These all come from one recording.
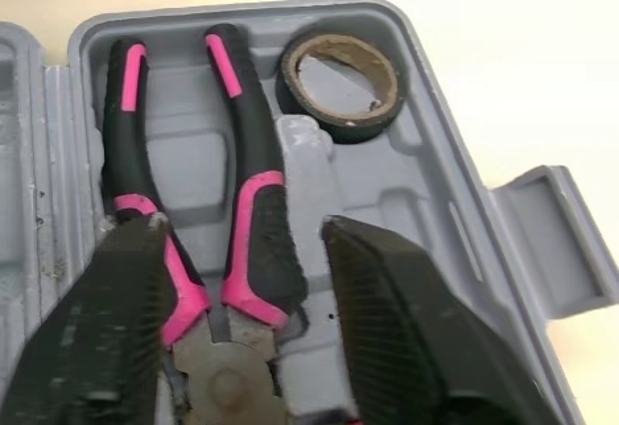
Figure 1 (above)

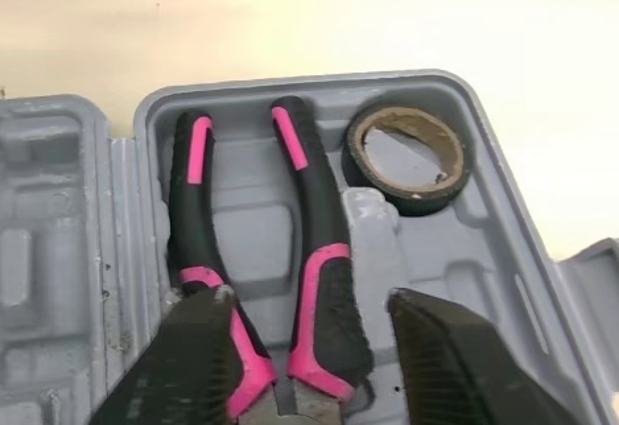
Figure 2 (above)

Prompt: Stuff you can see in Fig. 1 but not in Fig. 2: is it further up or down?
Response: down

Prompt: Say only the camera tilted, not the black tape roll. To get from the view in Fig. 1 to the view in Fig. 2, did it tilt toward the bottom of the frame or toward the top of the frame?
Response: toward the top of the frame

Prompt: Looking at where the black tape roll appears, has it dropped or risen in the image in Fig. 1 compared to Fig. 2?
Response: risen

